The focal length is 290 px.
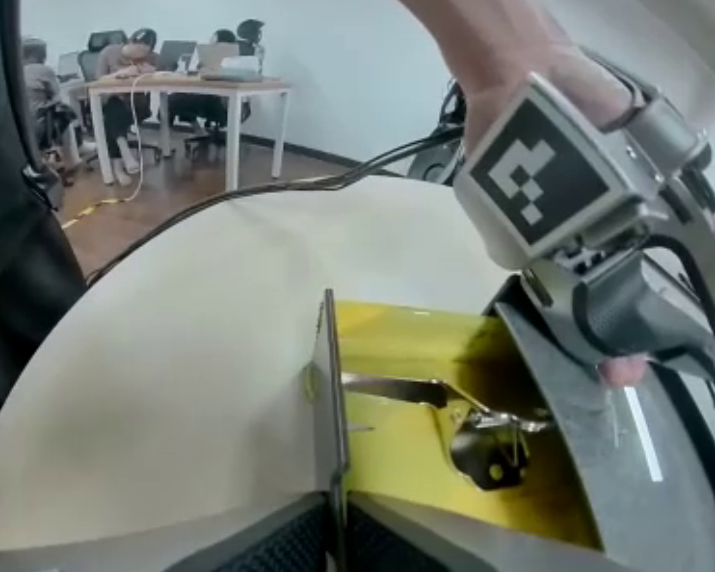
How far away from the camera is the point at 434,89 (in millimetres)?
2402

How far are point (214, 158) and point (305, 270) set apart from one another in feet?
9.584

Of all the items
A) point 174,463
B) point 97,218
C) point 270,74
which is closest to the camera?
point 174,463

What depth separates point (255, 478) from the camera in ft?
0.318

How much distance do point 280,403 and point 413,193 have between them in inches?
14.09

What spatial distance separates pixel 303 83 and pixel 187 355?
3.243 metres

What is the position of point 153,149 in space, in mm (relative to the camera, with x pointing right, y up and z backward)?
(-2083, 1509, -2563)

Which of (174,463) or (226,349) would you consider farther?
(226,349)

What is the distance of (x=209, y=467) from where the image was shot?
0.312 ft

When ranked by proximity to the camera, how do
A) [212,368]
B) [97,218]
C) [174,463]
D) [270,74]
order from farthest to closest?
[270,74] → [97,218] → [212,368] → [174,463]

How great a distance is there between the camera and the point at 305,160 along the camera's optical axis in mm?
2959

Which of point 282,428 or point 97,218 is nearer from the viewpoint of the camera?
point 282,428

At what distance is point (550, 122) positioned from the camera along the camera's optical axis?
0.096 meters

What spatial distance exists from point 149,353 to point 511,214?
192 mm

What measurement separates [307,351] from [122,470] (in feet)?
0.353

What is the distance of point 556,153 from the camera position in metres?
0.100

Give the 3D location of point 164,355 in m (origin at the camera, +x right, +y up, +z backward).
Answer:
(-0.101, -0.033, -0.130)

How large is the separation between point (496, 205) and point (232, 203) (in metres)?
0.238

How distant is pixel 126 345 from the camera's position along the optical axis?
0.128m

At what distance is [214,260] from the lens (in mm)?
199

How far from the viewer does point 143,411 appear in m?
0.104

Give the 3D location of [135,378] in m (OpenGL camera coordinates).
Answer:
(-0.110, -0.042, -0.115)

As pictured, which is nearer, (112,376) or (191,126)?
(112,376)
